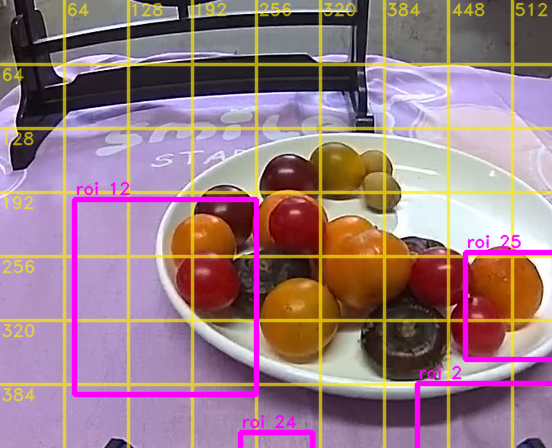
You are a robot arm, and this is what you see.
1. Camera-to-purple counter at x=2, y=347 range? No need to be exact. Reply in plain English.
Seen from the camera, the purple counter at x=2, y=347 lies at a depth of 262 mm.
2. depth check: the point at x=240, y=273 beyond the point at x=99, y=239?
no
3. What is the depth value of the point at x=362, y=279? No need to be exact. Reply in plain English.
The point at x=362, y=279 sits 230 mm from the camera.
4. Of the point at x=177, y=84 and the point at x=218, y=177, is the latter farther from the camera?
no
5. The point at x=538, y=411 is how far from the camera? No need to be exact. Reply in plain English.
As far as I can tell, the point at x=538, y=411 is 213 mm from the camera.
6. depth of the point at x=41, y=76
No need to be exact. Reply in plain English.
The distance between the camera and the point at x=41, y=76 comes out to 498 mm.
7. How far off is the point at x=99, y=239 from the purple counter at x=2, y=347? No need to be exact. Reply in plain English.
As the crow flies, the purple counter at x=2, y=347 to the point at x=99, y=239 is 105 mm.
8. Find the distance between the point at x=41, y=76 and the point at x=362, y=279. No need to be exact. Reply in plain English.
The estimated distance from the point at x=362, y=279 to the point at x=41, y=76 is 444 mm.
